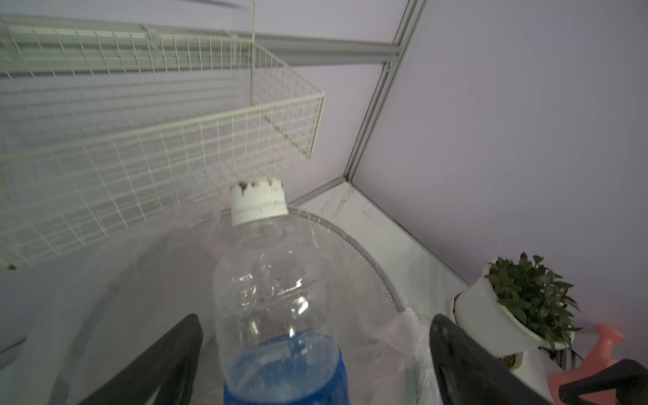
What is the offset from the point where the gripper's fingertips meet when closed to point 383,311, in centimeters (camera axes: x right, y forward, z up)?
(6.7, 13.5, -5.5)

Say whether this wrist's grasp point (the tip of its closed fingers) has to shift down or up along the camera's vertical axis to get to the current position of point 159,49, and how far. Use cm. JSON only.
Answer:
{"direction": "up", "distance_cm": 20.4}

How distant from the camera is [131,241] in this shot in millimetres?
193

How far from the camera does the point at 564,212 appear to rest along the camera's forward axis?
0.491m

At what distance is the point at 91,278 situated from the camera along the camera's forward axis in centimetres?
17.0

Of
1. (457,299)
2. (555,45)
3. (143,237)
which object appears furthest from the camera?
(457,299)

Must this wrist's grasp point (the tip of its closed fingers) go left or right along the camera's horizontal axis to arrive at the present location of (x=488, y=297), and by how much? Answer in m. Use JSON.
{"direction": "right", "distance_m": 0.340}

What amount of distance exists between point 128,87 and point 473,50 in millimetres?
637

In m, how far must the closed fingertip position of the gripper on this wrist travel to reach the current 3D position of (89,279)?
0.185

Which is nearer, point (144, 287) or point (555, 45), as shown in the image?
point (144, 287)

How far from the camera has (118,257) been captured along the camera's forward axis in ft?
0.607

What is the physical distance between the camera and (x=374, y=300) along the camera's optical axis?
242 millimetres

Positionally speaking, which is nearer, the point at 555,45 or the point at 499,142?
the point at 555,45

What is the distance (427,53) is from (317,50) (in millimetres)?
326

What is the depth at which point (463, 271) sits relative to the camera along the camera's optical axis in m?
0.691

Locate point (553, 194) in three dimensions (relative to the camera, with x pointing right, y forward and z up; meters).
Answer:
(0.511, 0.493, 0.009)

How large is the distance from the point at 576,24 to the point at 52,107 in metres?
0.762

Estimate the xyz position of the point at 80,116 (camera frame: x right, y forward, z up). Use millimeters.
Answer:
(-258, 247, 84)

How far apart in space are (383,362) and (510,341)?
1.322 ft

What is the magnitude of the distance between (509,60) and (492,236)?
1.278ft

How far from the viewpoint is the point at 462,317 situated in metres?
0.523

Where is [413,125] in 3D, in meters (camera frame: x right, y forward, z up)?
(0.269, 0.643, 0.195)

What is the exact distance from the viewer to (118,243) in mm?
186

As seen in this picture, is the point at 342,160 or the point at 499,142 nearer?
the point at 499,142

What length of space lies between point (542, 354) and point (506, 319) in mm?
263

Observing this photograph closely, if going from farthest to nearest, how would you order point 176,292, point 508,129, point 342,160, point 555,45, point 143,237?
point 342,160, point 508,129, point 555,45, point 176,292, point 143,237

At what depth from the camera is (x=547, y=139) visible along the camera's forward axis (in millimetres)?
470
